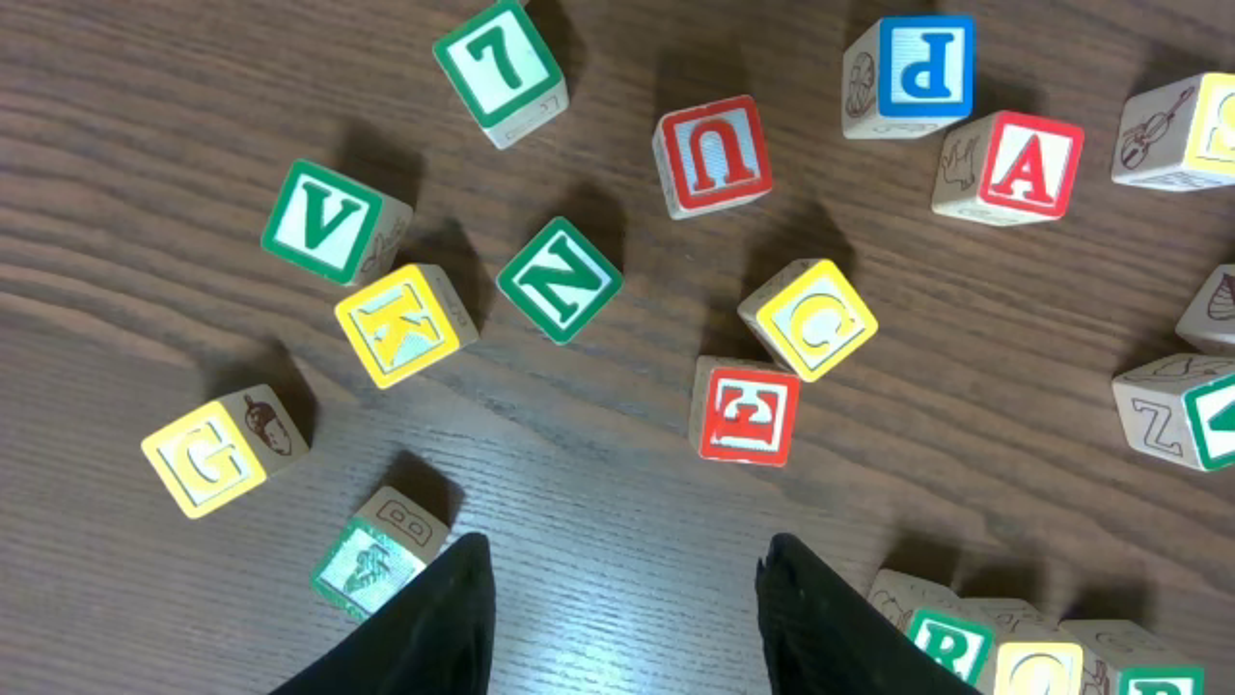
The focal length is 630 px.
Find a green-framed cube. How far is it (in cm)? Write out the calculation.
Location: (560, 280)
Opposite edges: (526, 247), (594, 316)
Apparent size = √((594 - 526)² + (316 - 247)²) = 97 px
Actual size ≈ 3.0 cm
Distance = focal length × actual size / apparent size = 630 × 3.0 / 97 = 19.5 cm
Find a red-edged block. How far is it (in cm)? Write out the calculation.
Location: (743, 408)
Opposite edges: (737, 463), (750, 363)
Apparent size = √((750 - 737)² + (463 - 363)²) = 101 px
Actual size ≈ 3.2 cm
Distance = focal length × actual size / apparent size = 630 × 3.2 / 101 = 20.0 cm
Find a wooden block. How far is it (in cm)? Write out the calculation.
Location: (709, 147)
Opposite edges: (658, 170), (765, 144)
Apparent size = √((765 - 658)² + (170 - 144)²) = 110 px
Actual size ≈ 3.4 cm
Distance = focal length × actual size / apparent size = 630 × 3.4 / 110 = 19.5 cm
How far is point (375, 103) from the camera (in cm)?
21.6
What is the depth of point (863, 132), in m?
0.213
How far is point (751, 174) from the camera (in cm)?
19.2
